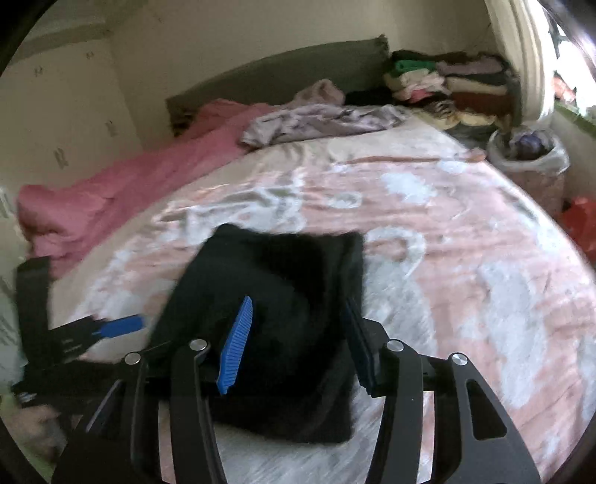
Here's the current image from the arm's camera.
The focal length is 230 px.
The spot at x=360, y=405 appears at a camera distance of 5.5 inches.
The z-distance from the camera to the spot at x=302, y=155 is 26.5 inches.
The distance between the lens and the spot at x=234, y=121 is 46.7 inches.
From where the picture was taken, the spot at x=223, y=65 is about 62.8 inches away.
